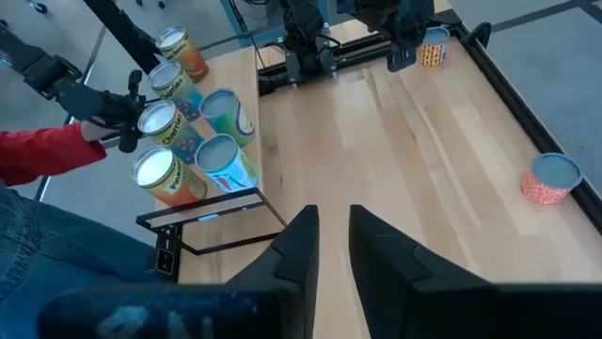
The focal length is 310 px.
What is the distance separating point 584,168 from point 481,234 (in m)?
1.20

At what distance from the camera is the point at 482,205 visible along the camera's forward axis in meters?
0.52

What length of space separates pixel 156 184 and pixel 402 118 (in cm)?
50.3

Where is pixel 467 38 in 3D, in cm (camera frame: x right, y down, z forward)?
(39.2, -30.2, 70.0)

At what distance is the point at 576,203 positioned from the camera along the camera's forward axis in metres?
0.48

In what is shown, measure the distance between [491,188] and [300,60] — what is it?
20.47 inches

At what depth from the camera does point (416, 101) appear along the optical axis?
675 mm

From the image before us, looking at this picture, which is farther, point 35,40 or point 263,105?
point 35,40

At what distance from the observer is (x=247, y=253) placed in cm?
58.9

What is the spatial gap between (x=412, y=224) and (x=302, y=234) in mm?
503

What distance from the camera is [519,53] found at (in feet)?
5.52

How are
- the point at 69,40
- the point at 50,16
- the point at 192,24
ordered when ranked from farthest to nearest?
1. the point at 50,16
2. the point at 69,40
3. the point at 192,24

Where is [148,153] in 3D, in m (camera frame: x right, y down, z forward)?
(-0.222, -0.022, 0.443)

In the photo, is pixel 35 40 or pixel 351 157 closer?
pixel 351 157

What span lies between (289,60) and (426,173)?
1.543 ft

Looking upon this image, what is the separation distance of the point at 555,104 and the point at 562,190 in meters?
1.36

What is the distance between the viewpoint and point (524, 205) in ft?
1.64

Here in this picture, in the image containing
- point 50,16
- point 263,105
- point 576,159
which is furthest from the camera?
point 50,16

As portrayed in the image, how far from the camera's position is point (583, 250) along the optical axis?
44.6 cm

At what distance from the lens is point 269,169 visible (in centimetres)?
68.4

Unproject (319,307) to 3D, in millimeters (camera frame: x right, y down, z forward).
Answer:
(33, 231, 503)

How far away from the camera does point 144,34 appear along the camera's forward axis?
68.2cm

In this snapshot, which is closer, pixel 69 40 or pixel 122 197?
pixel 122 197
